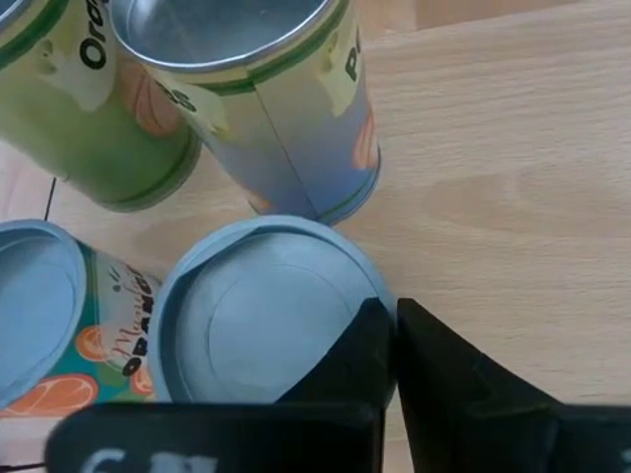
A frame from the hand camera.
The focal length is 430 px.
Is the spot at pixel column 388, row 124 more remote from the camera than the spot at pixel column 341, row 351?
(1) Yes (2) No
Answer:
(1)
Is the spot at pixel column 525, row 172 more remote from the camera than the spot at pixel column 51, row 272?
(1) No (2) Yes
Answer:
(2)
Is the spot at pixel column 426, row 275 more remote from the camera than the spot at pixel column 560, row 21?
(1) No (2) Yes
Answer:
(1)
Is the spot at pixel column 564, row 355 less than 9 cm out from the lens?
(1) No (2) Yes
Answer:
(1)
Distance from the spot at pixel column 51, row 272 to the spot at pixel column 426, row 275?
(1) 14 cm (2) 22 cm
Answer:
(1)
